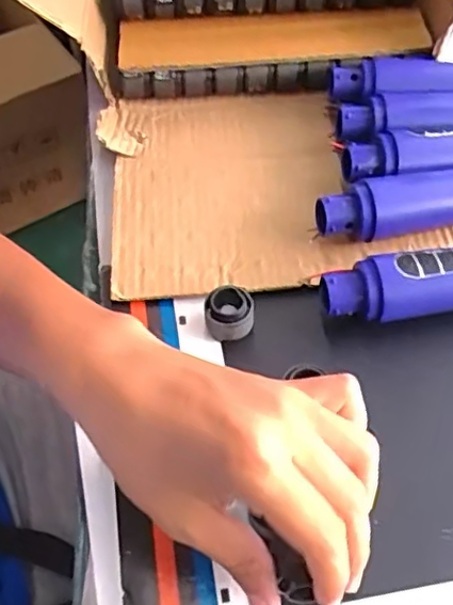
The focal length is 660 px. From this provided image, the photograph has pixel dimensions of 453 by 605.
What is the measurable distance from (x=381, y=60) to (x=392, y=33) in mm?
49

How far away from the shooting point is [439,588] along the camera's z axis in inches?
12.32

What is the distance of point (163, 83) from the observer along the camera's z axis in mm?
516

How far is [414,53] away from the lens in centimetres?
50.1

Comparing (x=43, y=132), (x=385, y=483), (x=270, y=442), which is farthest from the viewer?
(x=43, y=132)

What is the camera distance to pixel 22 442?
54.8 centimetres

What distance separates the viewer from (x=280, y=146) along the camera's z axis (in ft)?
1.624

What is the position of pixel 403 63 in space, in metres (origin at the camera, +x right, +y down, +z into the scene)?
(0.132, -0.178, 0.493)

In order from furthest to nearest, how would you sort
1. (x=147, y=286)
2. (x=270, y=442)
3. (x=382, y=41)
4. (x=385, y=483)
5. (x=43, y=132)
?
(x=43, y=132) → (x=382, y=41) → (x=147, y=286) → (x=385, y=483) → (x=270, y=442)

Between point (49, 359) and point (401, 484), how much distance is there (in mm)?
195

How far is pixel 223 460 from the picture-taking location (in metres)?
0.257

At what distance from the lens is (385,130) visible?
45.5 centimetres

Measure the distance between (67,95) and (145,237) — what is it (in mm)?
977

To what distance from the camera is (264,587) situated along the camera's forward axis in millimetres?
291

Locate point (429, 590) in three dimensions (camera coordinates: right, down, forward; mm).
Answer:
(97, 138, 313)

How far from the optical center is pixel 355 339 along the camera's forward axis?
40.6 cm

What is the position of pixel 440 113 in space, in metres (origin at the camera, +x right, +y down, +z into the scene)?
(0.151, -0.133, 0.465)

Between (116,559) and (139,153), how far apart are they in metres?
0.291

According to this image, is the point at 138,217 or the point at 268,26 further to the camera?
the point at 268,26

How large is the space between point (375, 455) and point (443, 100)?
291 millimetres

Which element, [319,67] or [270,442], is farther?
[319,67]

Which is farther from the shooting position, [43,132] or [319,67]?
[43,132]

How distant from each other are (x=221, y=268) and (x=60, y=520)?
25.9 centimetres
